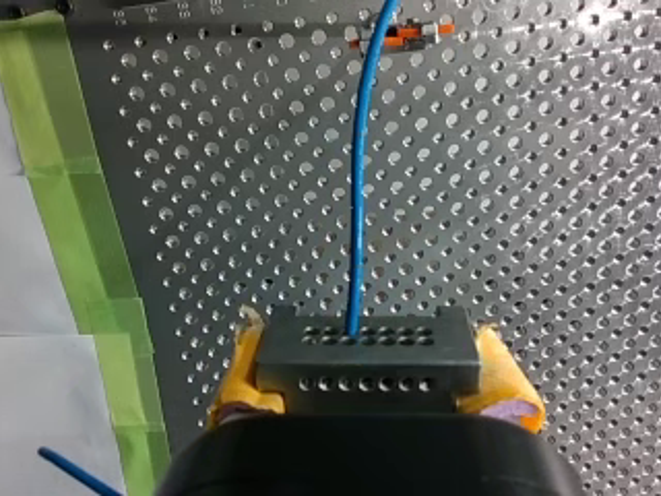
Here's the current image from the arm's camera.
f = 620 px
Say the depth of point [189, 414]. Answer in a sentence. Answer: That's 489 mm.
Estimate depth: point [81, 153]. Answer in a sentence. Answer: That's 423 mm.
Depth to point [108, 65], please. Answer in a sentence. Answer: Point [108, 65] sits about 403 mm away.
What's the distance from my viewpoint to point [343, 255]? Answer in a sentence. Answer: It's roughly 441 mm from the lens.
